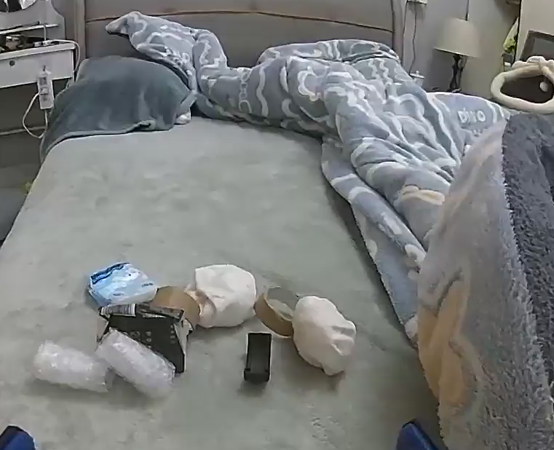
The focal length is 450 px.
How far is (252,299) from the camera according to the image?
41.5 centimetres

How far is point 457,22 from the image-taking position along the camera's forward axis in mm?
2156

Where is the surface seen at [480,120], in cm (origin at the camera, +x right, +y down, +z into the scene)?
(66.5, -35.6, 132.8)

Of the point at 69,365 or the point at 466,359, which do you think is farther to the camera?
the point at 69,365

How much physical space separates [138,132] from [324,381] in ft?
2.95

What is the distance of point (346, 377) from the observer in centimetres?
36.3

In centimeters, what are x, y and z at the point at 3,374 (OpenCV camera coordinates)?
(-23.7, 12.5, 32.0)

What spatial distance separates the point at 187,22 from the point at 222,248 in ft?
4.95

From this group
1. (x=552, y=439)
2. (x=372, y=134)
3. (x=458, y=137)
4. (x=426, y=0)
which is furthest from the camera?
(x=426, y=0)

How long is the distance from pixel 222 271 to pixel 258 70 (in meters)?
0.83

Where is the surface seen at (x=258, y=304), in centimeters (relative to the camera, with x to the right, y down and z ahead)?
(-1.7, 7.4, 41.2)

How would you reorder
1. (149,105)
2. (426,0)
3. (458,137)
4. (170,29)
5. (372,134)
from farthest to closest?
(426,0) > (170,29) > (149,105) > (458,137) > (372,134)

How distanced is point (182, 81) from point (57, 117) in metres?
0.39

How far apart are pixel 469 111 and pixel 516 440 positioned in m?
1.34

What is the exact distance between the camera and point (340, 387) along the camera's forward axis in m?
0.35

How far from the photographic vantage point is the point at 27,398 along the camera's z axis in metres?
0.30

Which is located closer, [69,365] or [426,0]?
[69,365]

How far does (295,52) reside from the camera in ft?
5.77

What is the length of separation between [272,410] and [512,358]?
7.55 inches

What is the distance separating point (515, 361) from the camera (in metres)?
0.20

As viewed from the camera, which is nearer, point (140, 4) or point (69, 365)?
point (69, 365)

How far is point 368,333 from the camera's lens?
42.0 centimetres

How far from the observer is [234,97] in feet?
3.91
